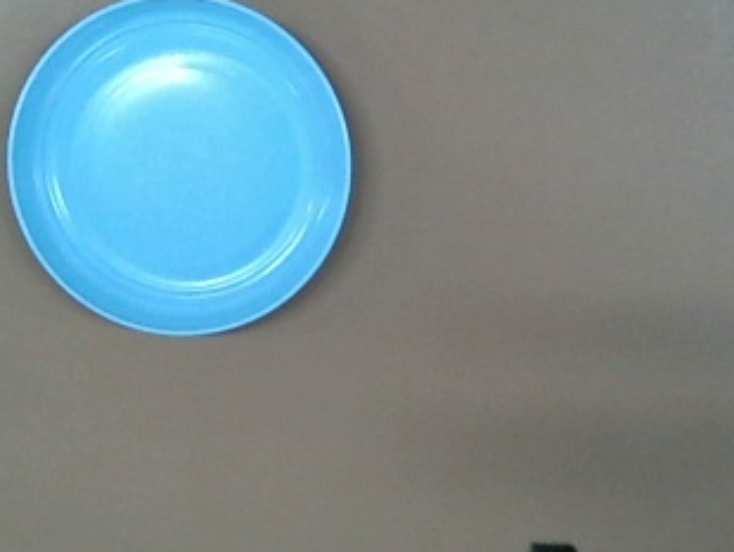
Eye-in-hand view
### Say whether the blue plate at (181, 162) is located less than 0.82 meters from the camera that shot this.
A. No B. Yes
B. Yes

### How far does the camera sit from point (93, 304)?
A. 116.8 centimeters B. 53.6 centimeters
B. 53.6 centimeters

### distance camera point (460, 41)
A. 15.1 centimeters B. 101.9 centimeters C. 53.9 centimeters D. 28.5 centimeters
C. 53.9 centimeters

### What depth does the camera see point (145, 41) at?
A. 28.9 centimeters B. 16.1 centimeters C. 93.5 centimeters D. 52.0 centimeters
D. 52.0 centimeters

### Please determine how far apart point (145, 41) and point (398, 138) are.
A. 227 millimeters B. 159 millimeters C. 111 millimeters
B. 159 millimeters

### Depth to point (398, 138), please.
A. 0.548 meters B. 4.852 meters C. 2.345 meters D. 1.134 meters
A. 0.548 meters

